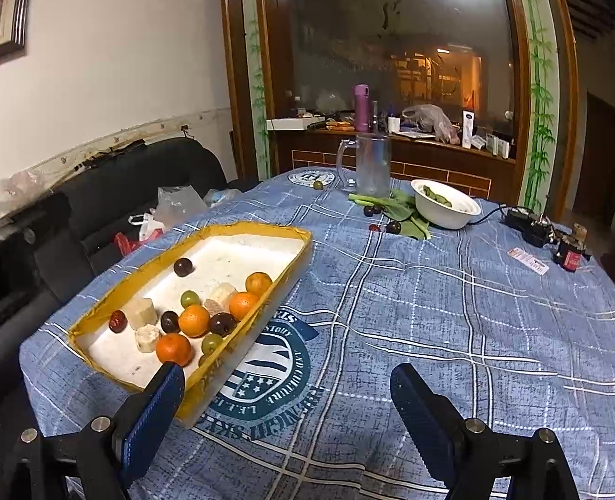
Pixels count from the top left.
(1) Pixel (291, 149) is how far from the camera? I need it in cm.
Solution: 142.0 centimetres
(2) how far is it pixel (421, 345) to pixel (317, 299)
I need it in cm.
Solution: 13.2 centimetres
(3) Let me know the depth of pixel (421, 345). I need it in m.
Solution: 0.263 metres
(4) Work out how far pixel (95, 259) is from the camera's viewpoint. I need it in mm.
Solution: 831 millimetres
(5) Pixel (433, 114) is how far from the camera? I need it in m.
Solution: 1.064 metres
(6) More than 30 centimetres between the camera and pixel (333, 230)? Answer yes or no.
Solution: Yes
